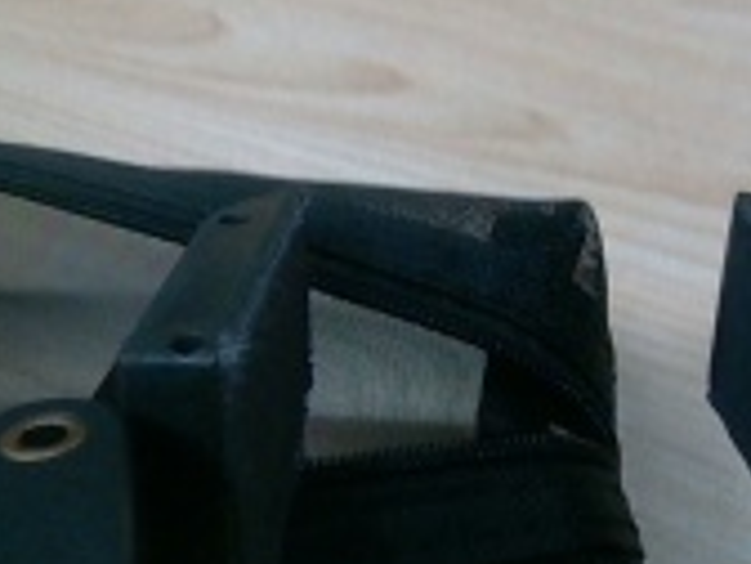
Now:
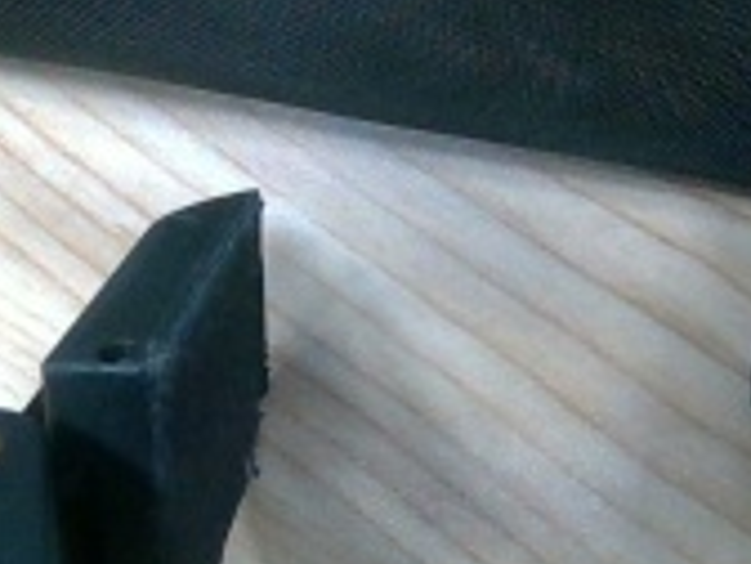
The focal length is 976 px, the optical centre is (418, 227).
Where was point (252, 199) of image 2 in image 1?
on the gripper
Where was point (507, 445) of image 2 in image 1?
out of view
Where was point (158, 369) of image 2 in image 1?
on the gripper
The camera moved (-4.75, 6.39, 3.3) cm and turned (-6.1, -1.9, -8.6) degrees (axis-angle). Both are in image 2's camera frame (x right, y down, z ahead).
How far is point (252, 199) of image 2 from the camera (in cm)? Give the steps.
Match in image 1: it moves with the camera, so can't triangulate
Estimated depth ≈ 9.3 cm
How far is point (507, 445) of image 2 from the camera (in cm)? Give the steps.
Match in image 1: out of view, so can't triangulate
Estimated depth ≈ 10.5 cm
